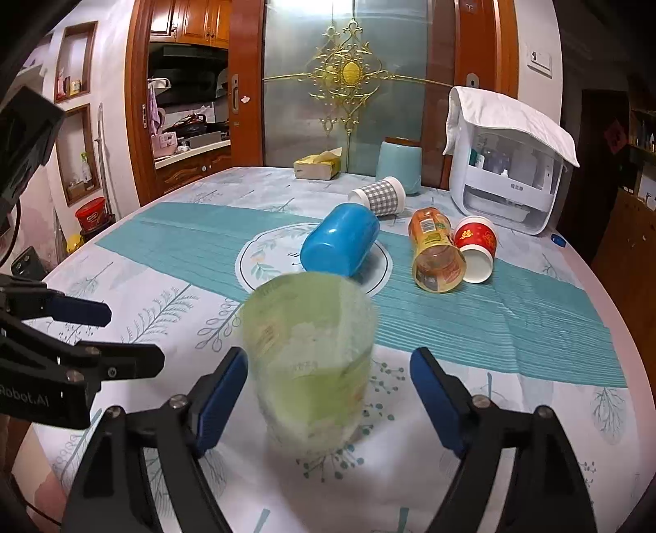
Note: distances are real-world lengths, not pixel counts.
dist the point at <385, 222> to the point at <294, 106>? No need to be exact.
560 millimetres

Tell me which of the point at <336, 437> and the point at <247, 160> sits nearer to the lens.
the point at <336, 437>

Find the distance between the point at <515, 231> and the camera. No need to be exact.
455 millimetres

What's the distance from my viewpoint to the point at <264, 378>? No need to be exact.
91 millimetres

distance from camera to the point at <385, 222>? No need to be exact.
424 millimetres

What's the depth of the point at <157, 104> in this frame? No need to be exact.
1213 millimetres

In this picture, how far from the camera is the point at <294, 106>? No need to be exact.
661 millimetres

